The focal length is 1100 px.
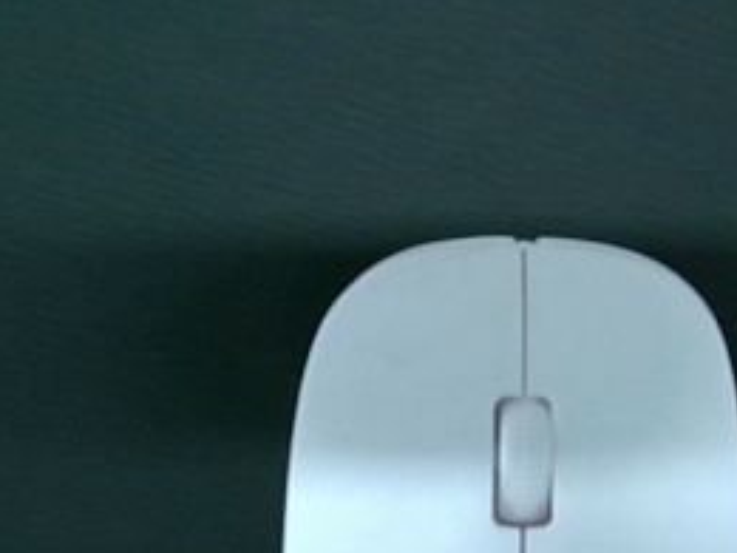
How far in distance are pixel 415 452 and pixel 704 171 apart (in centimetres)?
6.2

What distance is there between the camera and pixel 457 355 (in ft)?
0.448

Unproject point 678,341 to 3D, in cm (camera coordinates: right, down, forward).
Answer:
(3.9, 0.8, 13.6)

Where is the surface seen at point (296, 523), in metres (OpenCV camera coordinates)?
(-0.008, 0.030, 0.136)

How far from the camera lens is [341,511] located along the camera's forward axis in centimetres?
13.5

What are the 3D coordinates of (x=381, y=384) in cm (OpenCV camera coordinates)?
(0.2, 1.3, 13.7)

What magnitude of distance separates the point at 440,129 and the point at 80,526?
8.1 cm

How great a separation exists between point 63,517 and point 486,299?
7.9 centimetres

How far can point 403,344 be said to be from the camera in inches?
5.43

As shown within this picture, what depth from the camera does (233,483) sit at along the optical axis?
0.173 m

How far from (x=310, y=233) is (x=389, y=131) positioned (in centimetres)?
1.9

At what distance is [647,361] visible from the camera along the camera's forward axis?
0.135 m

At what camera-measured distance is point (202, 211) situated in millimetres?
168

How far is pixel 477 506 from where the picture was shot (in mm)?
133

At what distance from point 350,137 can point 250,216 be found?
0.061ft

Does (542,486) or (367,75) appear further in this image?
(367,75)

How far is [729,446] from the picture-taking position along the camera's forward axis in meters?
0.134

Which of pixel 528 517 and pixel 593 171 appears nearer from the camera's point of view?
pixel 528 517

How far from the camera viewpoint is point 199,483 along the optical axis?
174mm

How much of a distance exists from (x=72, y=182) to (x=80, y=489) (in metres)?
0.046
